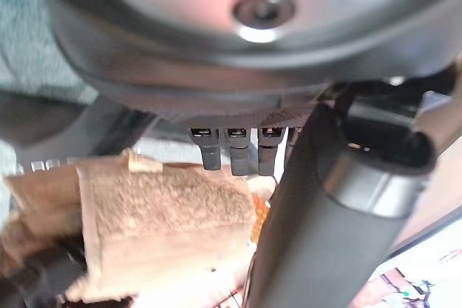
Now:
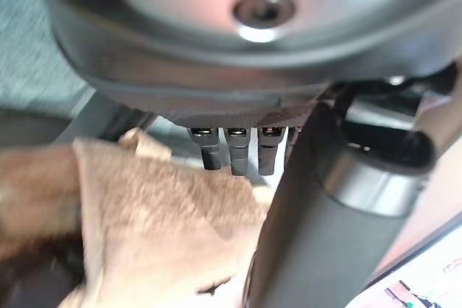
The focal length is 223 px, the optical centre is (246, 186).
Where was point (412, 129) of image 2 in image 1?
on the gripper
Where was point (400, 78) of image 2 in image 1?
on the gripper
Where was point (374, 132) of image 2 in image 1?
on the gripper
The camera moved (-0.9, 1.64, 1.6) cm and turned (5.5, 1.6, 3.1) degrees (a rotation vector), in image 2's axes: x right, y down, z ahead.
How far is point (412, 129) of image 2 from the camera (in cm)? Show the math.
Same point in image 1: it moves with the camera, so can't triangulate
Depth by eye ≈ 5.4 cm
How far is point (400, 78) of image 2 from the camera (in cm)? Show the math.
Same point in image 1: it moves with the camera, so can't triangulate
Depth by eye ≈ 5.0 cm
